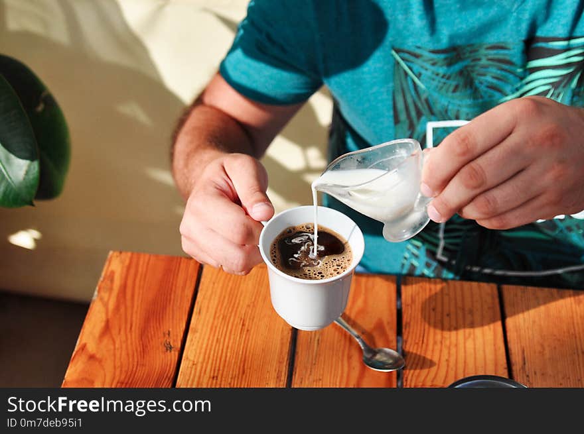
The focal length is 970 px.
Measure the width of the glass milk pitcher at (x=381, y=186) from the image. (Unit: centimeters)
Probably around 6.7 cm.
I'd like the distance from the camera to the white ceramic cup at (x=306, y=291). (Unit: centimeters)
Somewhere near 73.2 cm.
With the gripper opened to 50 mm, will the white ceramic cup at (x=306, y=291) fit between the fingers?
No
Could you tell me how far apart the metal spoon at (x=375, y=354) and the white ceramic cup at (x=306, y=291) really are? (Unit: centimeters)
My estimate is 11.9 cm.
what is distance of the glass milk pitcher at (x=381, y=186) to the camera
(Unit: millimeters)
It's about 722 mm away.
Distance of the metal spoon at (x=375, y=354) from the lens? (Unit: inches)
32.2 in from the camera.
